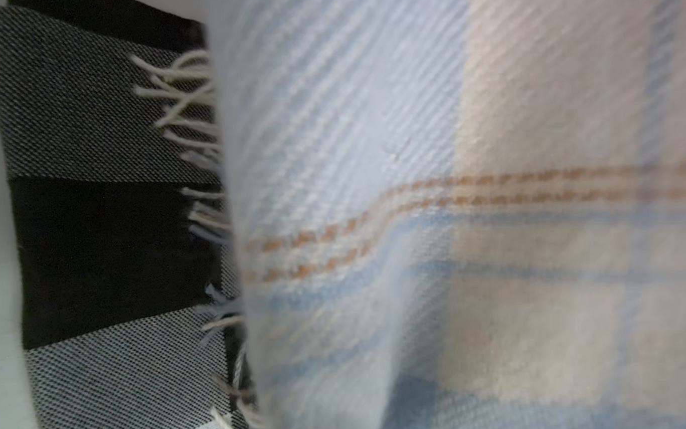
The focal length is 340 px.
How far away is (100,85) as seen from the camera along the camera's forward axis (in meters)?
0.192

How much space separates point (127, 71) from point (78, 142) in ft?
0.154

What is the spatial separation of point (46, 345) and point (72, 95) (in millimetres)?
120

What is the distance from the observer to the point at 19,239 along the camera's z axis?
0.535 ft

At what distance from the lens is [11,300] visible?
169 mm

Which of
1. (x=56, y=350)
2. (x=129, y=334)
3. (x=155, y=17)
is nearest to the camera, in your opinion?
(x=56, y=350)

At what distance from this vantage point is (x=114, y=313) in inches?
7.25

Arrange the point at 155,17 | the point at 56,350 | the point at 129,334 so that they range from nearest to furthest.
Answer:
the point at 56,350 → the point at 129,334 → the point at 155,17

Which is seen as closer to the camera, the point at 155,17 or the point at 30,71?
the point at 30,71

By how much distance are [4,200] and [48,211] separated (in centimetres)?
2.4

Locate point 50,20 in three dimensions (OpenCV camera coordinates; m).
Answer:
(-0.145, -0.089, 0.176)

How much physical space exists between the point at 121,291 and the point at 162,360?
0.046m

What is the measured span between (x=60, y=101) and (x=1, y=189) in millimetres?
50

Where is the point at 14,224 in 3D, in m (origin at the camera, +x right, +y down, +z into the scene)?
(-0.158, 0.005, 0.165)

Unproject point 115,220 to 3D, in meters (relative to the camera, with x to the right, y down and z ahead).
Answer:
(-0.126, 0.004, 0.189)

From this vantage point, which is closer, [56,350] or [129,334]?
[56,350]

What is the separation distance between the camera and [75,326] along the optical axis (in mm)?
171

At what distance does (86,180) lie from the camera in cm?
18.2

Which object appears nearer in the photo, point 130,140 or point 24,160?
point 24,160

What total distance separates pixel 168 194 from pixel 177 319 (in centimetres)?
7.2

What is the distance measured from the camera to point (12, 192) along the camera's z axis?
16.4cm

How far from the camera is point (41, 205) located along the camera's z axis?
16.7 cm

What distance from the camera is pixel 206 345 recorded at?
215 millimetres
